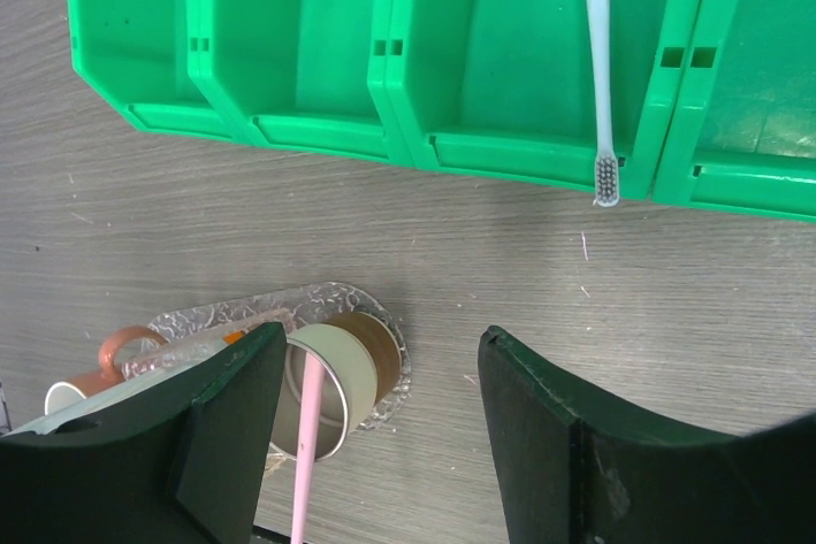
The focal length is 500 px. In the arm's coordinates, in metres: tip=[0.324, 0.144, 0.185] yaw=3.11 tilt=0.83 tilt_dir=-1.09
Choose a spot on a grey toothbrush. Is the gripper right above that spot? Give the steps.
Grey toothbrush: at (608, 181)
Spot straight below the gripper: (518, 261)
Gap right in the picture ≈ 0.053 m
Gap up in the picture ≈ 0.047 m
Picture right, in the arm's axes = (cos(yaw), sin(yaw)) = (cos(3.11), sin(3.11)) = (-1.000, 0.032)
Picture up, in the arm's axes = (-sin(yaw), cos(yaw)) = (-0.032, -1.000)
Move = gap right · picture right + gap up · picture up = 0.053 · (-1.000, 0.032) + 0.047 · (-0.032, -1.000) = (-0.055, -0.045) m
Target = tip + move = (0.324, 0.144) + (-0.055, -0.045) = (0.269, 0.099) m
Length of the move = √((-0.055)² + (-0.045)²) = 0.071 m
Lined up (within 0.02 m)? 0.071 ≥ 0.02, so no
